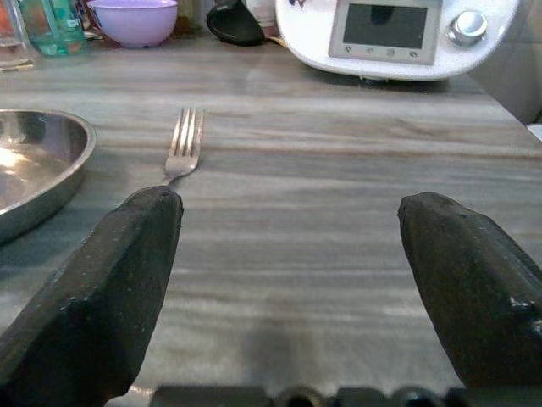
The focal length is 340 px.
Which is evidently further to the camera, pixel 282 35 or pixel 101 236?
pixel 282 35

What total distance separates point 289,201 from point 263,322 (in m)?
0.088

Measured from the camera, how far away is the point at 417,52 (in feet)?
1.253

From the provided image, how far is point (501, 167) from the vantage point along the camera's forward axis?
0.247 meters

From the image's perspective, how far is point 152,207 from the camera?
0.082 m

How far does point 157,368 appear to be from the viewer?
12.0cm

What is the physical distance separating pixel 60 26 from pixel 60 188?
43.2cm

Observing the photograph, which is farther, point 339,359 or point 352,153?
point 352,153

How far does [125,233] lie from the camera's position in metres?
0.071

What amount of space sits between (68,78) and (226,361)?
449 millimetres

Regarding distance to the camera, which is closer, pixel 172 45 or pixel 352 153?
pixel 352 153

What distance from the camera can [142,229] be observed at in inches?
2.88

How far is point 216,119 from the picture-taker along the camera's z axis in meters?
0.320

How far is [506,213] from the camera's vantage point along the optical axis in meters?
0.200

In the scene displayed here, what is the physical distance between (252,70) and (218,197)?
315 mm

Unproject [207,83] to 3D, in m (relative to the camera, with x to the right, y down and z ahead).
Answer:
(-0.075, -0.140, 0.424)

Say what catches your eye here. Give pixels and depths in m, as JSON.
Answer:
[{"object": "steel plate", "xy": [34, 165], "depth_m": 0.224}]

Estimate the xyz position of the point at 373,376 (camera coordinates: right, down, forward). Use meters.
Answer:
(0.037, 0.062, 0.118)
